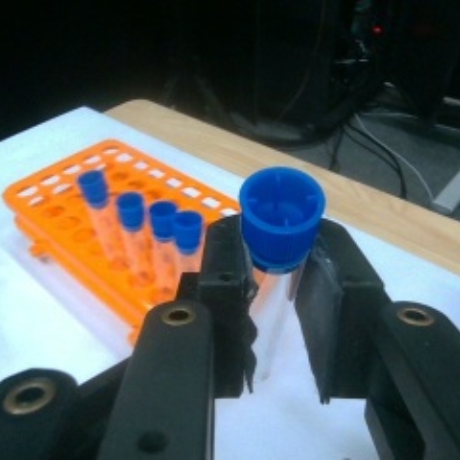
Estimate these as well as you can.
**Is the blue screw cap @ (280, 198) the wrong answer to 'which is more to the right in this image, the blue screw cap @ (280, 198) or the blue-capped tube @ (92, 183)?'**
no

**For the slowest grab of the blue-capped tube, should the gripper parked at the left or right edge of the picture be used?**
right

**If one sentence says the orange rack @ (45, 200) is not left of centre and another says the orange rack @ (45, 200) is not right of centre, which sentence is wrong, the first or the second?**
the first

**Hooking the orange rack @ (45, 200) and towing it rightward across the picture would take it which way, away from the centre or toward the centre?**
toward the centre

**Someone says the blue-capped tube is nearer to the camera than the blue screw cap @ (280, 198). Are they right?**
no

